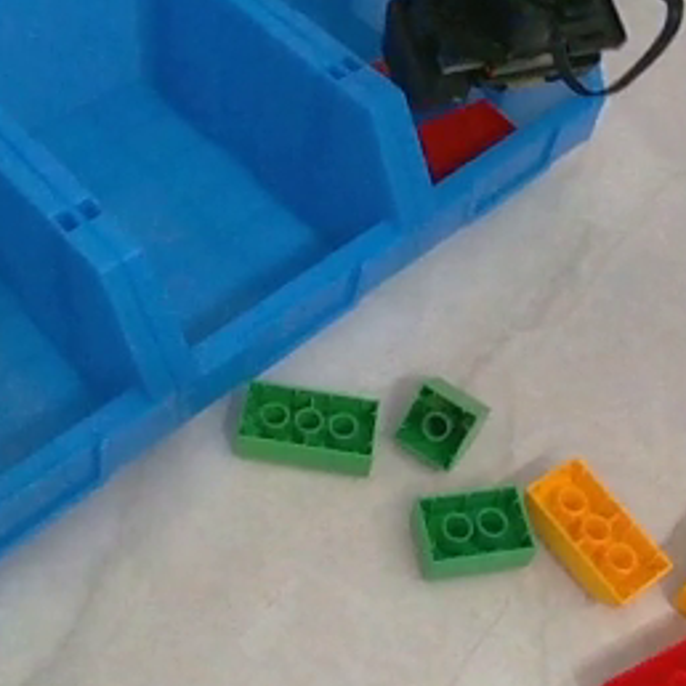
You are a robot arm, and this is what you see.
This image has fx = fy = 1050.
Prompt: I'm trying to figure out the layout here. Is the green brick located at (x=471, y=533) on the left or the right of the yellow brick located at (x=578, y=514) in the photo?
Response: left

Prompt: Would the green brick located at (x=471, y=533) be narrow enough to fit between fingers spread 1.9 centimeters apart?
Response: nope

Prompt: Would you say the yellow brick located at (x=578, y=514) is wider than 5 centimeters?
Response: nope

